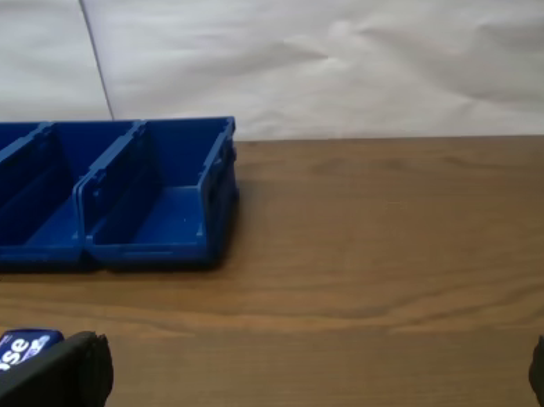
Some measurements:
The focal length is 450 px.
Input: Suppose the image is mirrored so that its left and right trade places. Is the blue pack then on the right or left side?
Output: Right.
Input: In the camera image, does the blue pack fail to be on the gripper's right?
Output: Yes.
